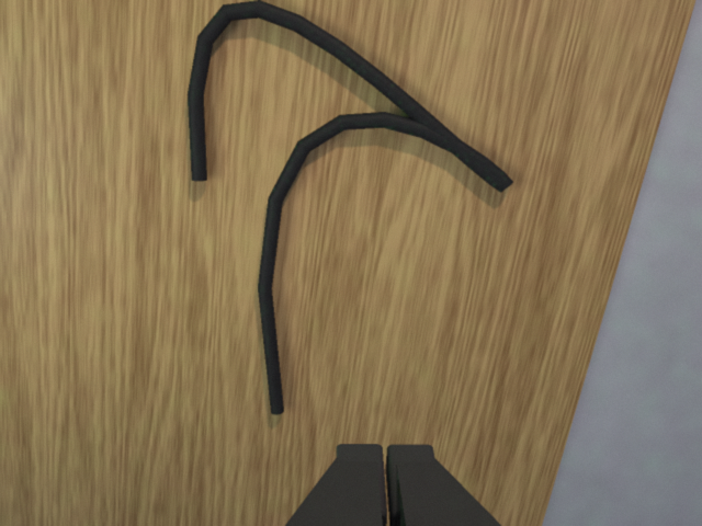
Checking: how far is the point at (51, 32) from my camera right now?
24.0cm
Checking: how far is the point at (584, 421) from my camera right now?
30.4cm
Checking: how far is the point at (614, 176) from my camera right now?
26.4cm
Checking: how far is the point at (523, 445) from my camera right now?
30.5cm
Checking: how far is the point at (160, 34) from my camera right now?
24.2cm
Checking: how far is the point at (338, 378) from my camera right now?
29.1cm
